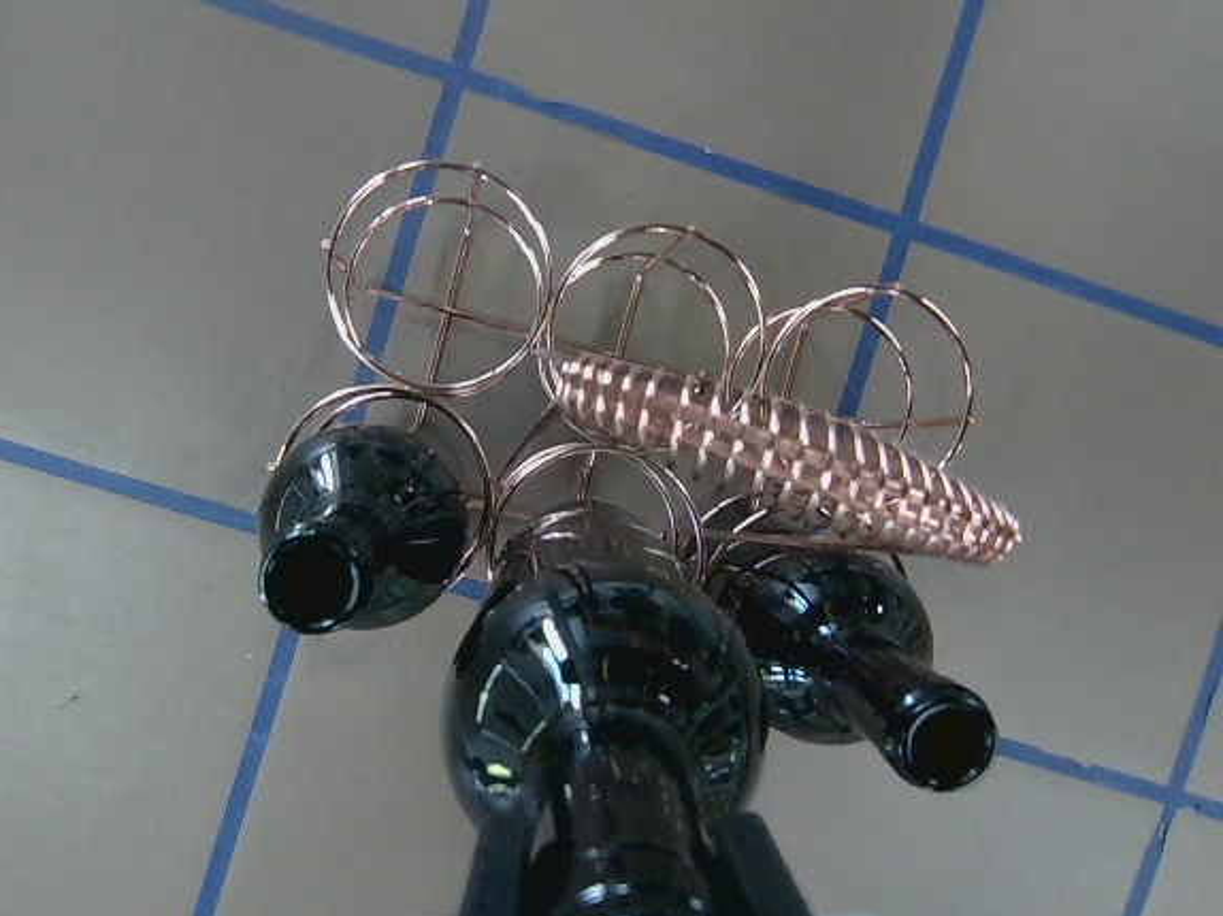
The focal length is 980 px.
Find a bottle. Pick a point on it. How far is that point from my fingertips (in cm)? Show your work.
Where the fingertips would meet: pixel (620, 874), depth ≈ 16.0 cm
Bottle: pixel (350, 533), depth ≈ 25.2 cm
Ahead = object depth - fingertip depth = 25.2 - 16.0 = 9.2 cm
Right of the fingertips ≈ -6.3 cm
Down from the fingertips ≈ -5.3 cm
Straight-line distance = √(ahead² + right² + down²) = √(9.2² + (-6.3)² + (-5.3)²) = 12.3 cm
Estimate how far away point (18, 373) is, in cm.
48.0
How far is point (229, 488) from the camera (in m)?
0.490
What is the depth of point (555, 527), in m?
0.326
